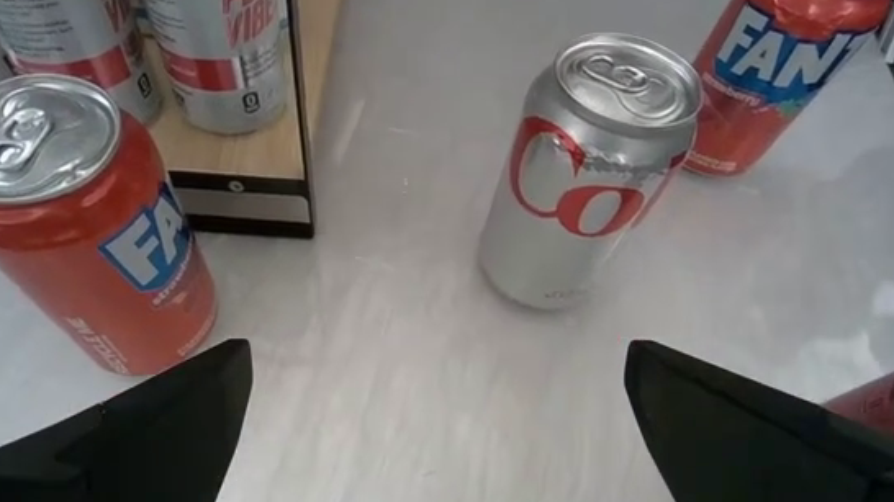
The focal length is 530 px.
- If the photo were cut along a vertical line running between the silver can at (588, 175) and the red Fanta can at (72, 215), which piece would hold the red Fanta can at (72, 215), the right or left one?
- left
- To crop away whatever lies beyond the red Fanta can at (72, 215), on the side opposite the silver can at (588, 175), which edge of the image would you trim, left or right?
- left
